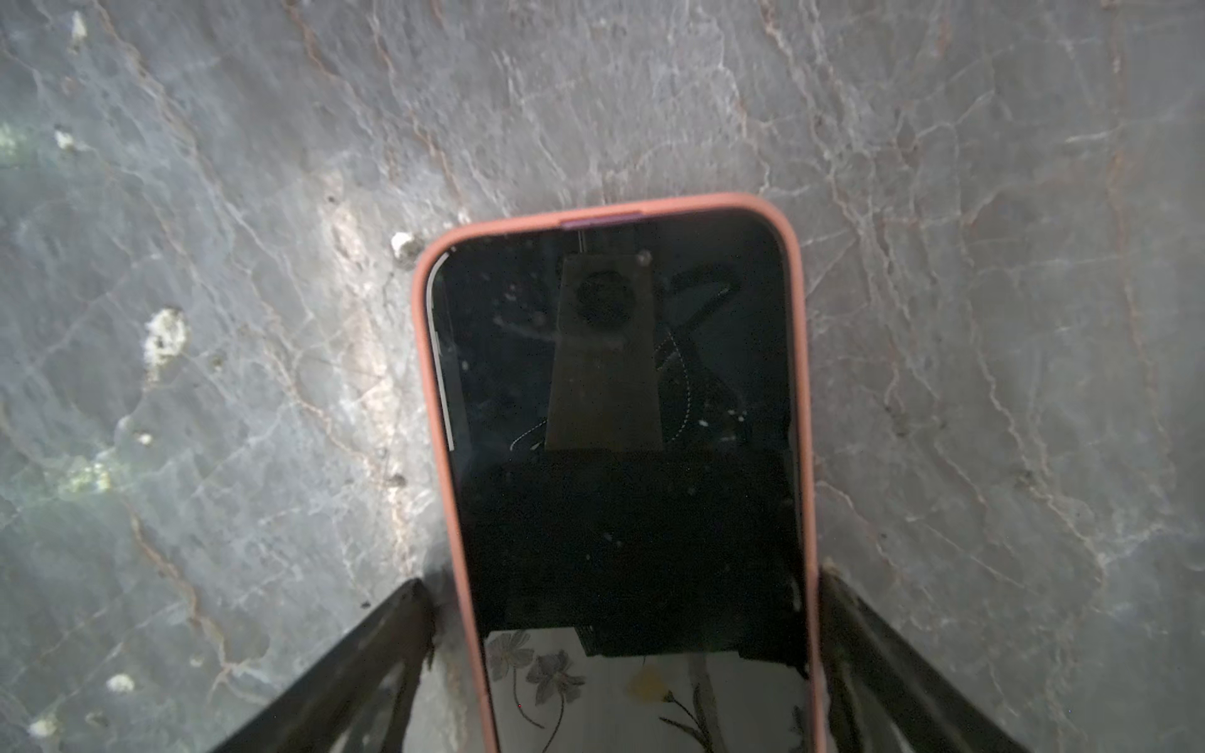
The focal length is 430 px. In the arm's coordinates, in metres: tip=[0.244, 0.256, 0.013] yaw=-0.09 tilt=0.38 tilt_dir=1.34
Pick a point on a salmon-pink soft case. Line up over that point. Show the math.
Salmon-pink soft case: at (449, 241)
Spot straight below the gripper: (613, 604)
Gap right in the image ≈ -0.031 m
Gap up in the image ≈ 0.073 m
Image right, in the arm's axes = (cos(yaw), sin(yaw)) = (cos(-0.09), sin(-0.09)) = (0.996, -0.090)
Image up, in the arm's axes = (-sin(yaw), cos(yaw)) = (0.090, 0.996)
Move = gap right · image right + gap up · image up = -0.031 · (0.996, -0.090) + 0.073 · (0.090, 0.996) = (-0.024, 0.075) m
Target = tip + move = (0.244, 0.256) + (-0.024, 0.075) = (0.220, 0.331) m
Distance to move = √((-0.024)² + 0.075²) = 0.079 m
Lined up before the move (within 0.02 m)? 0.079 ≥ 0.02, so no
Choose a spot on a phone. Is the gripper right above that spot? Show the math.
Phone: at (612, 338)
Spot straight below the gripper: (613, 604)
Gap right in the image ≈ 0.000 m
Gap up in the image ≈ 0.055 m
Image right, in the arm's axes = (cos(yaw), sin(yaw)) = (cos(-0.09), sin(-0.09)) = (0.996, -0.090)
Image up, in the arm's axes = (-sin(yaw), cos(yaw)) = (0.090, 0.996)
Move = gap right · image right + gap up · image up = 0.000 · (0.996, -0.090) + 0.055 · (0.090, 0.996) = (0.005, 0.055) m
Target = tip + move = (0.244, 0.256) + (0.005, 0.055) = (0.249, 0.311) m
Distance to move = √(0.005² + 0.055²) = 0.055 m
Lined up (within 0.02 m)? 0.055 ≥ 0.02, so no
